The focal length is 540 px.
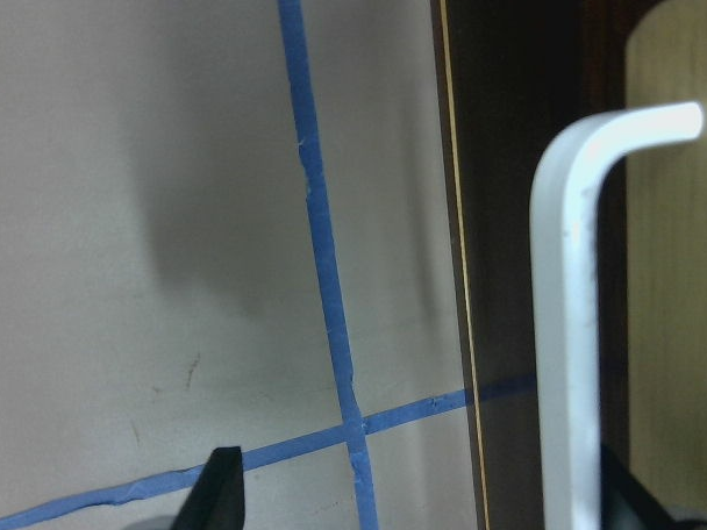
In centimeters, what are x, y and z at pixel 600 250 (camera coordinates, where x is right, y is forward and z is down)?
(6.9, 14.9, -0.4)

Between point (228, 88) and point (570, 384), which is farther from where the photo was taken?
point (228, 88)

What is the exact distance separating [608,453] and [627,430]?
23mm

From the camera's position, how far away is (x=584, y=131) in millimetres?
124

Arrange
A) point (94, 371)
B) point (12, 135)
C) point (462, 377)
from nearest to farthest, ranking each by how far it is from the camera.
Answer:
point (12, 135) < point (94, 371) < point (462, 377)

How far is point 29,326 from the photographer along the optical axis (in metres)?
0.230

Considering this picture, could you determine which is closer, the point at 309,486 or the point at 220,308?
the point at 220,308

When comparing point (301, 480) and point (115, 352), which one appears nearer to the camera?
point (115, 352)

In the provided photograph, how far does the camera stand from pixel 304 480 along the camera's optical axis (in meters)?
0.276

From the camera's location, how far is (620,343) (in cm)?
14.9

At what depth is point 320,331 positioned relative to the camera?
263 millimetres

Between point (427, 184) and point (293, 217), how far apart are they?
0.067 m

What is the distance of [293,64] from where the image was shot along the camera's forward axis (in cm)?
23.6

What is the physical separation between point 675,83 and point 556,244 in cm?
4.5

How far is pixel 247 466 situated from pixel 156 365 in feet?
0.224

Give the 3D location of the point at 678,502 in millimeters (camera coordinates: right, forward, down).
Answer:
(85, 139, 62)

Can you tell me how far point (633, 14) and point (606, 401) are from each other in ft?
0.354

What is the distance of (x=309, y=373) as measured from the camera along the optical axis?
10.45 inches

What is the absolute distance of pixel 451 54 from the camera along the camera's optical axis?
239 millimetres

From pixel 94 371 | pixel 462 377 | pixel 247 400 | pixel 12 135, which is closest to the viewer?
pixel 12 135

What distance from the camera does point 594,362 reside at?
13.0 cm

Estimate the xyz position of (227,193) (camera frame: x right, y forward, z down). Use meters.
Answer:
(-0.056, 0.240, -0.032)

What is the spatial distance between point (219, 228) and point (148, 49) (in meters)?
0.078
